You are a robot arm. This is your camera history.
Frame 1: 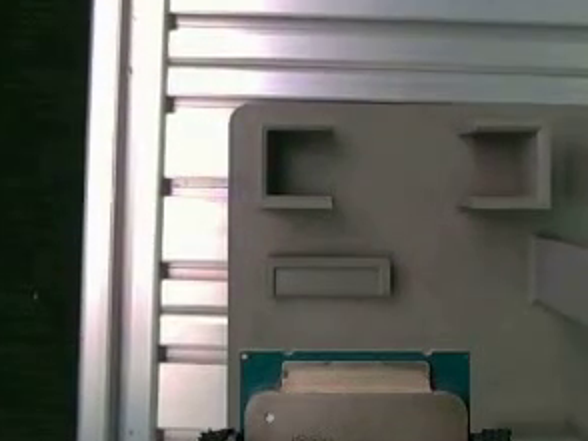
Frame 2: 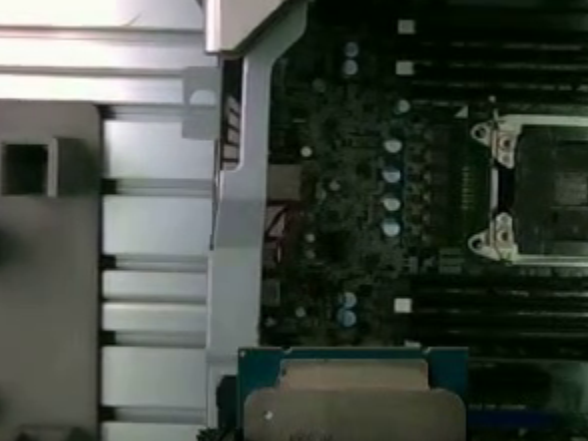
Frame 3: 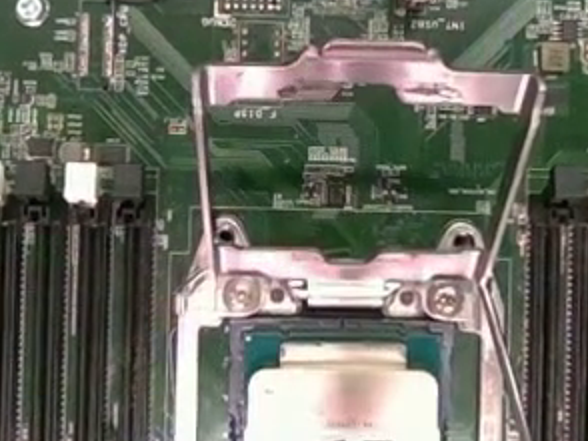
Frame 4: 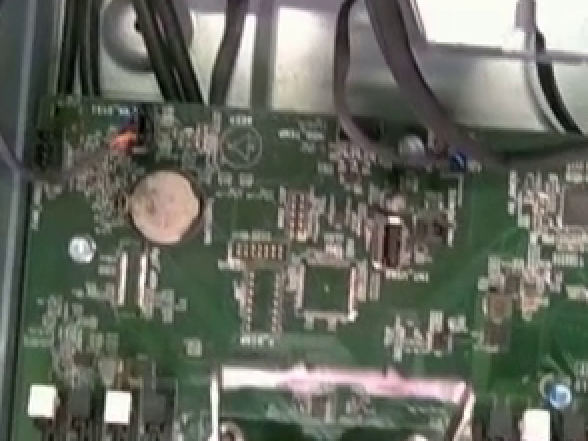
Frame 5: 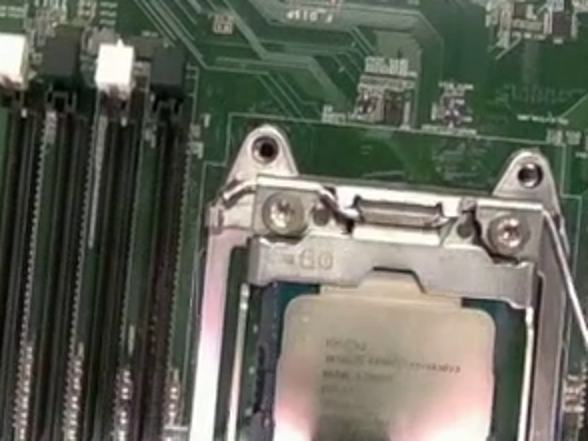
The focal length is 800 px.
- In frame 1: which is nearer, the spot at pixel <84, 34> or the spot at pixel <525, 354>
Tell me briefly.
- Going with the spot at pixel <525, 354>.
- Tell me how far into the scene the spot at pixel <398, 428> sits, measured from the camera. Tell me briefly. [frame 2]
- 15.4cm from the camera.
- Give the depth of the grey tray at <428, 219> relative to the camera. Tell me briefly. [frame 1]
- 37.6cm.
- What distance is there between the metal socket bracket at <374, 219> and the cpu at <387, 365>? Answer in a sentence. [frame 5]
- I'd say 2.9cm.
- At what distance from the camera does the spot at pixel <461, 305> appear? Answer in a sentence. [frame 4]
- That's 23.7cm.
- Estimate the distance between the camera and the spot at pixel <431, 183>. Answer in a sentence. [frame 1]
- That's 37.5cm.
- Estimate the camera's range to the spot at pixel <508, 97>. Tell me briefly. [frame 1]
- 37.9cm.
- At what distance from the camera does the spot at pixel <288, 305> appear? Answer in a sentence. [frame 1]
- I'd estimate 37.8cm.
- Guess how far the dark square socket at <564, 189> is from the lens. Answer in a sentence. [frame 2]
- It's roughly 39.7cm from the lens.
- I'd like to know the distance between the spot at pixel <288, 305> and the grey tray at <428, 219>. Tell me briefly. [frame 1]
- 7.7cm or so.
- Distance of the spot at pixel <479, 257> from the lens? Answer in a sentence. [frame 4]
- It's roughly 23.6cm from the lens.
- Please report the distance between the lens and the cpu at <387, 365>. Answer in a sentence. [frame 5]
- The depth is 16.3cm.
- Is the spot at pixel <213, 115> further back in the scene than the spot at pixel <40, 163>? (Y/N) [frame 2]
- N
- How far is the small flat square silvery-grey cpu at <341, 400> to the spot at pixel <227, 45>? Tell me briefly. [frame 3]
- About 8.5cm apart.
